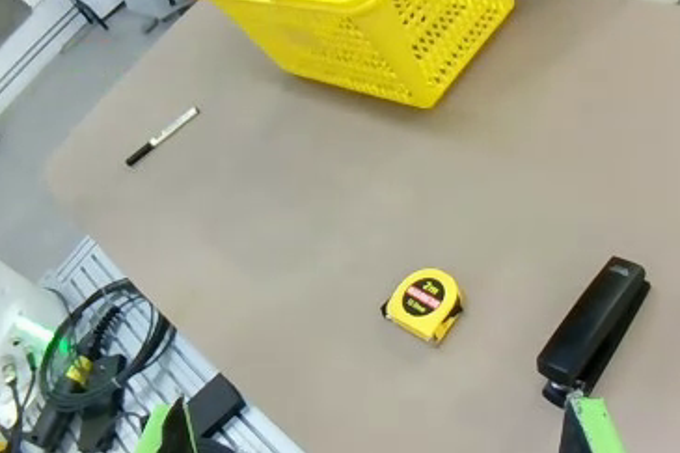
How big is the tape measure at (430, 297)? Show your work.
True span ~ 5.9 cm
Opposite edges: (407, 330), (447, 274)
Span in pixels = sqrt((447 - 407)**2 + (330 - 274)**2) = 69 px
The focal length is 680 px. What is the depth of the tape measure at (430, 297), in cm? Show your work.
Distance = focal length * true span / span in pixels = 680 * 5.9 / 69 = 58.1 cm
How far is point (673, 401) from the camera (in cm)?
44.1
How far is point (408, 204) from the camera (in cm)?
67.7
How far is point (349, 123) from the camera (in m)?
0.799
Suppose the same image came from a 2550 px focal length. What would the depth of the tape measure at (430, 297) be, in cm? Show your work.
Distance = focal length * true span / span in pixels = 2550 * 5.9 / 69 = 218.0 cm
